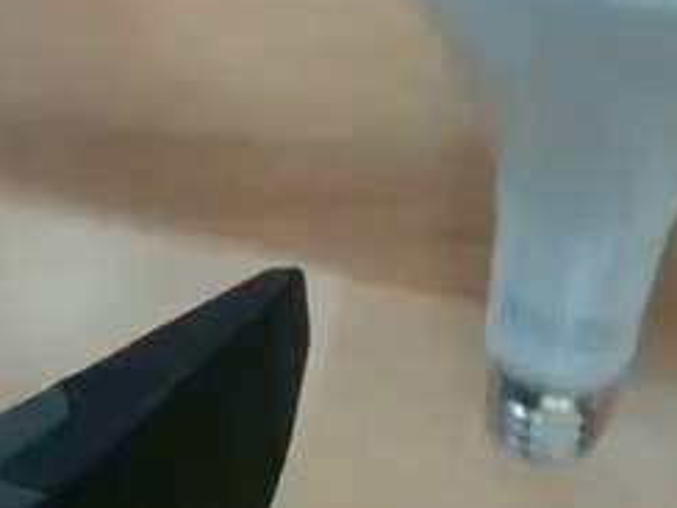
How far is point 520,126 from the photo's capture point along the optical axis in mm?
154

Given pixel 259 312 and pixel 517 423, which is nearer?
pixel 259 312

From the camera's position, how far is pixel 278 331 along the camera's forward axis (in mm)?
101

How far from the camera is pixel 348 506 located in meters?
0.231

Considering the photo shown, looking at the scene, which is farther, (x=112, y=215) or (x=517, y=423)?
(x=112, y=215)

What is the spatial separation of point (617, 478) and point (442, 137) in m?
0.088

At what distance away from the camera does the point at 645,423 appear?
198 millimetres

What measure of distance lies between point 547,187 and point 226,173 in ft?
0.349

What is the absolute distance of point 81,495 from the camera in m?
0.068

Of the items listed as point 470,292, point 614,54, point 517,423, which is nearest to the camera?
point 614,54

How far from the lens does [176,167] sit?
0.249 metres

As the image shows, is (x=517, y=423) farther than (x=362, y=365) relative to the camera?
No

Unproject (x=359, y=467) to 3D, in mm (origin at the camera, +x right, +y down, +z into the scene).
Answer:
(6, 51, 229)

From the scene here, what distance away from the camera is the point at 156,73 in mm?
251

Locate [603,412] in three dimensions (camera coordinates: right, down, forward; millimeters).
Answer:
(57, 35, 194)

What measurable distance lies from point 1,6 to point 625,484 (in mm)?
211

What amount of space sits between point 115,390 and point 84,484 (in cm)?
1.3

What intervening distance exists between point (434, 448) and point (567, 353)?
2.20 inches

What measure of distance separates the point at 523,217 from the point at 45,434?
0.357 ft

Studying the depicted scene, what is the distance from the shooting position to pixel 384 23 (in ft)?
0.727

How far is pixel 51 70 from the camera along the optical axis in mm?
266

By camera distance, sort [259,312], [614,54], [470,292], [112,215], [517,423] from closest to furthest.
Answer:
[259,312]
[614,54]
[517,423]
[470,292]
[112,215]

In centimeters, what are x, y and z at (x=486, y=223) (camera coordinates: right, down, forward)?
(3.5, -0.7, 21.3)
